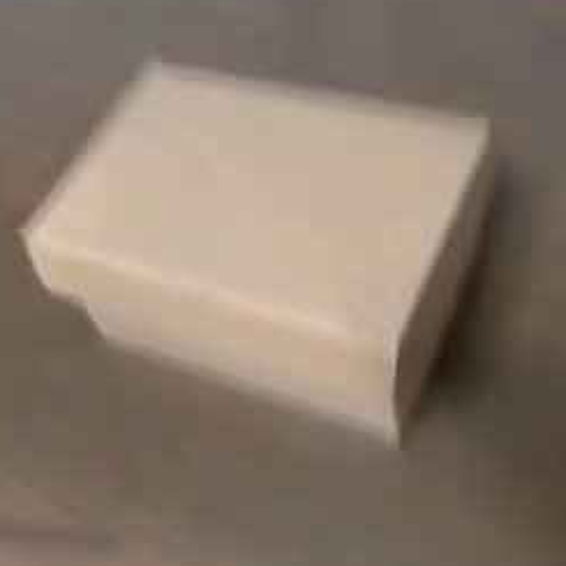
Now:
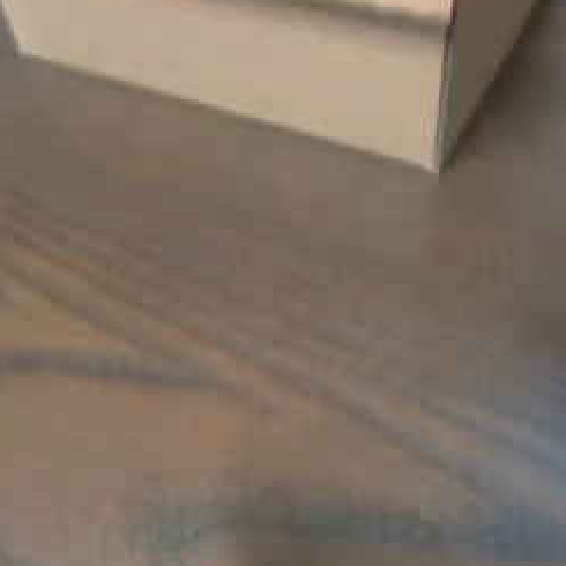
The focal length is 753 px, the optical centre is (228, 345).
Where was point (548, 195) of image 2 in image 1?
[472, 457]
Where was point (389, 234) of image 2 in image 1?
[372, 490]
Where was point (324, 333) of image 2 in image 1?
out of view
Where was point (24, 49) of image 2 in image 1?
[107, 340]
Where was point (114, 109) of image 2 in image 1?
[179, 388]
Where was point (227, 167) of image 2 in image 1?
[262, 437]
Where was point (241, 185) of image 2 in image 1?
[273, 452]
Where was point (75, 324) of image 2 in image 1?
[177, 565]
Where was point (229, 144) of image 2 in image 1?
[262, 418]
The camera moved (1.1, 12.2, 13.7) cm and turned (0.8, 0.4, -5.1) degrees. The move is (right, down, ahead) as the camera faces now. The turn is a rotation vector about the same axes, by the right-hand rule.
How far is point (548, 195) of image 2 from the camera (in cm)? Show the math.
Match in image 1: (472, 457)
Lens distortion: small
Without the rotation = (472, 457) rotated by (-0.8, -0.4, 5.1) degrees = (455, 489)
Shift in y = 489 - 195 = 294 px
Pixels from centre = 489 - 345 = 144 px
Depth = (focal length · move down - pixels from centre · move ahead) / shift = (753 · 12.2 - 144 · 13.7) / 294 = (9186.6 - 1972.8) / 294 = 7213.8 / 294 = 24.5 cm
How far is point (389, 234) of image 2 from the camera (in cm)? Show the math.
Match in image 1: (372, 490)
Lens distortion: small
Without the rotation = (372, 490) rotated by (-0.8, -0.4, 5.1) degrees = (353, 513)
Shift in y = 513 - 234 = 279 px
Pixels from centre = 513 - 345 = 168 px
Depth = (focal length · move down - pixels from centre · move ahead) / shift = (753 · 12.2 - 168 · 13.7) / 279 = (9186.6 - 2301.6) / 279 = 6885 / 279 = 24.7 cm
